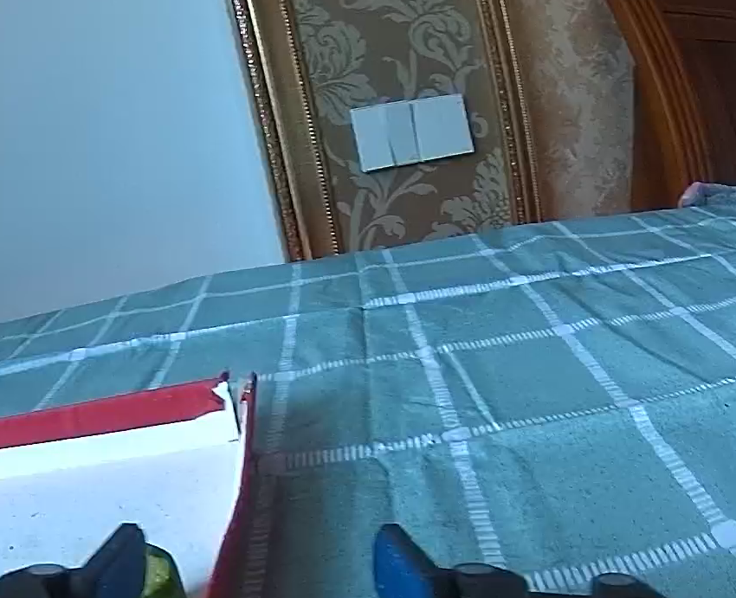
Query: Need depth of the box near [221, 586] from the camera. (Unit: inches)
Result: approximately 7.3 inches
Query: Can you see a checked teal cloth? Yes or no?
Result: yes
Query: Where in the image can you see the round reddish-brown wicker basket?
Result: not in this picture
